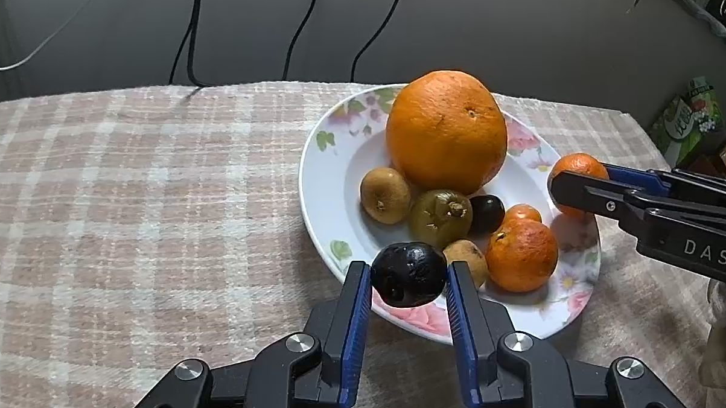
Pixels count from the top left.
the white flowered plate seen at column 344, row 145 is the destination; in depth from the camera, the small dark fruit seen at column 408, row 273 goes farther
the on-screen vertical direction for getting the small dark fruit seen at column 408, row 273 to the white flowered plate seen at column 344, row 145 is up
